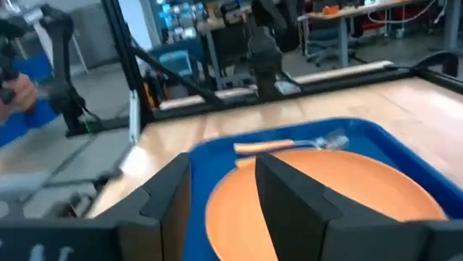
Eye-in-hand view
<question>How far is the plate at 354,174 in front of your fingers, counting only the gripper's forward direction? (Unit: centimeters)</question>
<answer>In the pointing direction, the distance still to close between the jaws and the plate at 354,174 is 21 centimeters.</answer>
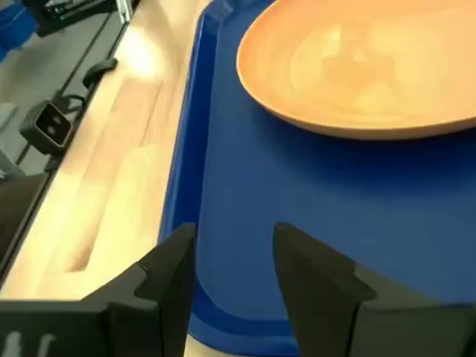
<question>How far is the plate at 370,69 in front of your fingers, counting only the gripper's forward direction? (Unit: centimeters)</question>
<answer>In the pointing direction, the distance still to close between the jaws and the plate at 370,69 is 17 centimeters.</answer>
